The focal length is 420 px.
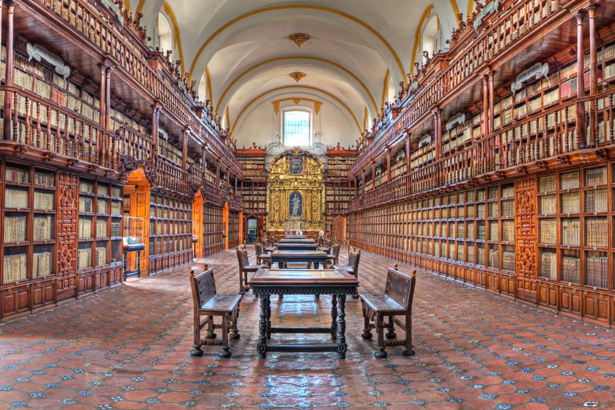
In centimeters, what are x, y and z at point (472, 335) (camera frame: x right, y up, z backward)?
(186, -148, -479)

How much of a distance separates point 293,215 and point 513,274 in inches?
870

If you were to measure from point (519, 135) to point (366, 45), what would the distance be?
50.5 ft

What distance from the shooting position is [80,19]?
7648 mm

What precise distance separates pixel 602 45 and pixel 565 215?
9.15ft

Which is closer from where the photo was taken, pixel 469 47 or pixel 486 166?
pixel 486 166

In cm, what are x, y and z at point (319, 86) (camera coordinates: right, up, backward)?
(89, 861, -3075)

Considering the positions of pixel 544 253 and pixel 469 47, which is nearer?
pixel 544 253

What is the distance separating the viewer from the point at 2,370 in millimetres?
3486

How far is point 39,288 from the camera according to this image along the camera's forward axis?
616 cm

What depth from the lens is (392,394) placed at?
10.2 ft

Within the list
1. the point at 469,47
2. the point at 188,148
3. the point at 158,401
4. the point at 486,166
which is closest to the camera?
the point at 158,401

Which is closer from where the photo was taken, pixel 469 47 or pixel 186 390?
pixel 186 390

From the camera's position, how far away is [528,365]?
3.73 metres

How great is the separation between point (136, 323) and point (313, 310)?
2.50m

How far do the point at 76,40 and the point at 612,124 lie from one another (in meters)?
7.93

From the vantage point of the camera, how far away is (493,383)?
332 cm

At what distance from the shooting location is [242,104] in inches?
1209

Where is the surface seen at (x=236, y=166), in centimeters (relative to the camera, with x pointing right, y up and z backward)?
(-428, 231, -2553)

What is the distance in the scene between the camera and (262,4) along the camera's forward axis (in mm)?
18922

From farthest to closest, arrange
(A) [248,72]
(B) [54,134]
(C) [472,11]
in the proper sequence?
(A) [248,72] > (C) [472,11] > (B) [54,134]

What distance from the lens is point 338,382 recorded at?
11.0 ft

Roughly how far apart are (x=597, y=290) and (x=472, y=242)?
3.81m
